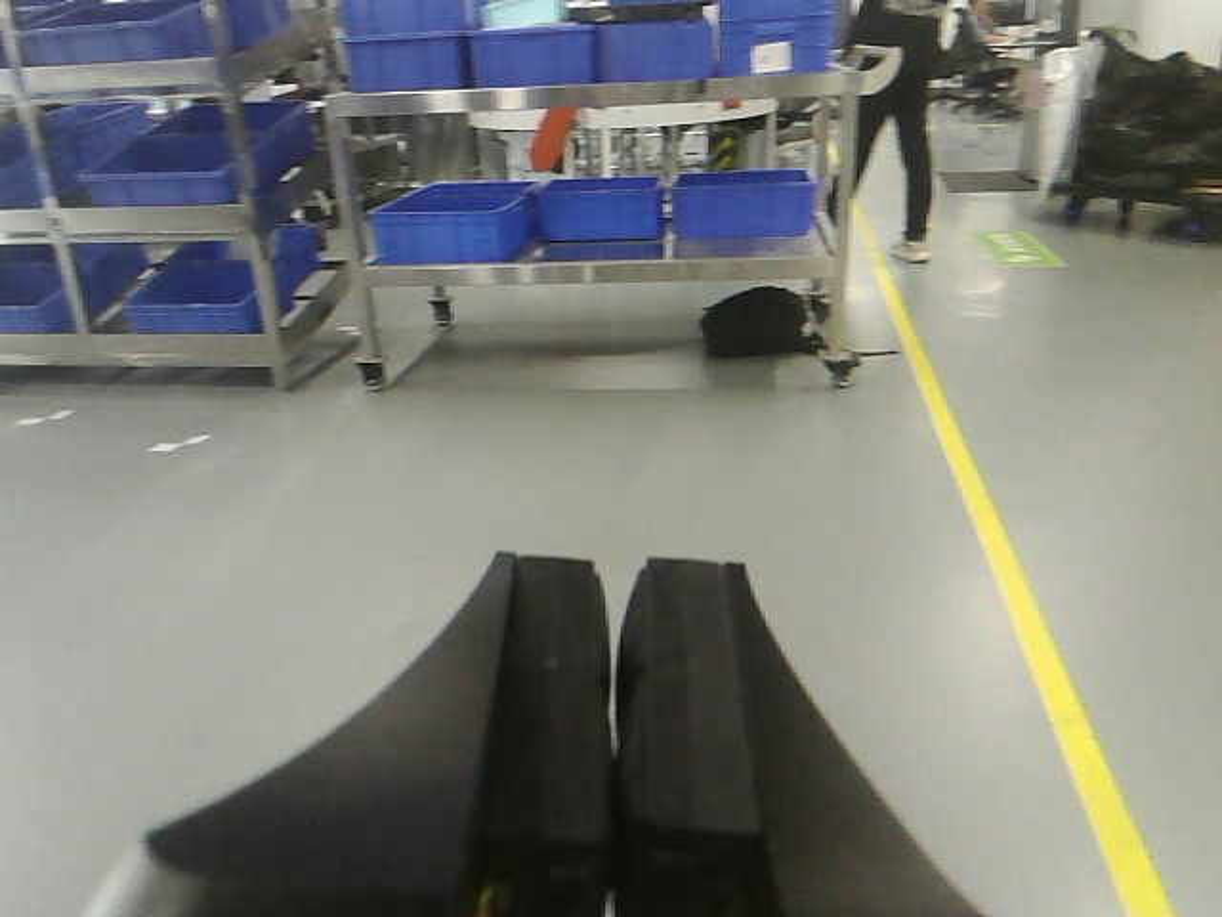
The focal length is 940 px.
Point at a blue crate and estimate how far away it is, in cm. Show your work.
Position in the image: (753, 201)
Edges: (674, 204), (814, 204)
Size in the image = 814 − 674 = 140 px
True size ≈ 41.3 cm
Depth = focal length × true size ÷ size in the image = 940 × 41.3 ÷ 140 = 277.3 cm
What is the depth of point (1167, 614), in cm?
168.3
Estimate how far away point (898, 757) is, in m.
1.405
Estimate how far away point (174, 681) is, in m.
1.643
